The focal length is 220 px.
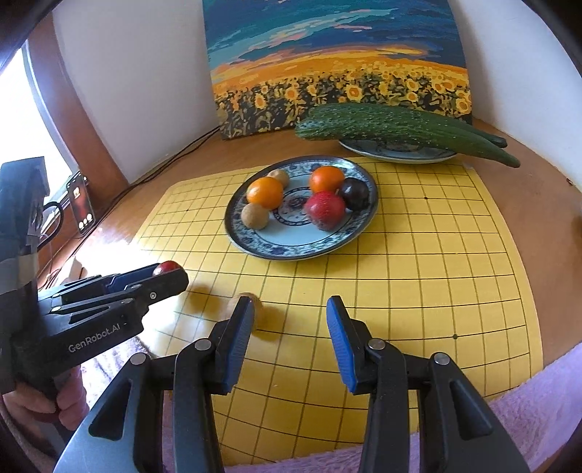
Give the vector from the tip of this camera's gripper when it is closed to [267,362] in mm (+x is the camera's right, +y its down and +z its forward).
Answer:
(-18, 43, 5)

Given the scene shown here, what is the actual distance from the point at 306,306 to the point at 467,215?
0.174 m

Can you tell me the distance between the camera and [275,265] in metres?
0.184

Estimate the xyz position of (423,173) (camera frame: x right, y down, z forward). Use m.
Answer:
(0.149, -0.081, 0.216)

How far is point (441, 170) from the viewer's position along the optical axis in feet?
0.698

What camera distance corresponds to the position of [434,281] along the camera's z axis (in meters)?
0.140

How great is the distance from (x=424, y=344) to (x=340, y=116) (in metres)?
0.247

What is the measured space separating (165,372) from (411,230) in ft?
0.638

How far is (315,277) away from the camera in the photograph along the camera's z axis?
0.552 ft

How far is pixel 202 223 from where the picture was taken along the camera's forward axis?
0.807ft

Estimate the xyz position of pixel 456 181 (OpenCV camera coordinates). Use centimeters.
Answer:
(18.5, -7.1, 19.7)

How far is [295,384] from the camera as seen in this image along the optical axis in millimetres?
121

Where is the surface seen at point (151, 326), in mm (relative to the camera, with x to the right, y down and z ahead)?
(-133, 78, 170)

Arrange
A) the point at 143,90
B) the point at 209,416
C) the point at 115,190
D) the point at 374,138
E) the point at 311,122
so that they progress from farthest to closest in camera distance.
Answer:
the point at 115,190
the point at 143,90
the point at 311,122
the point at 374,138
the point at 209,416

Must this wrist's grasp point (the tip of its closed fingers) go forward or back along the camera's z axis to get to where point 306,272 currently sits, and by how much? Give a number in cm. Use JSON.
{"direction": "forward", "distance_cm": 4.4}

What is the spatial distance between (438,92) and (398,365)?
1.344 feet

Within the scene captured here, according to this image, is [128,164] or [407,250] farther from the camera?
[128,164]

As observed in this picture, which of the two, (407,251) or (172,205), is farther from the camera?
(172,205)

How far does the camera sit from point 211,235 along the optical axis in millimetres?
228

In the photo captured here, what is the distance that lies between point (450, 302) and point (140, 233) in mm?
373

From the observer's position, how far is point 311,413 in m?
0.106

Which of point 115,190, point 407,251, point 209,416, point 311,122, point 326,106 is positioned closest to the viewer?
point 209,416

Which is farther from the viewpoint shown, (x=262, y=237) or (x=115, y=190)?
(x=115, y=190)

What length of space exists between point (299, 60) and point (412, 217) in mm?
336

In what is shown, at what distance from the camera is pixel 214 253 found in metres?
0.211

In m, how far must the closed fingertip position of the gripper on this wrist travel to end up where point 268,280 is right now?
0.052

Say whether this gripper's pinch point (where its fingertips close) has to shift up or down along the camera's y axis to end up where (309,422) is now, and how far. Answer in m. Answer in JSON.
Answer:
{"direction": "down", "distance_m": 0.070}
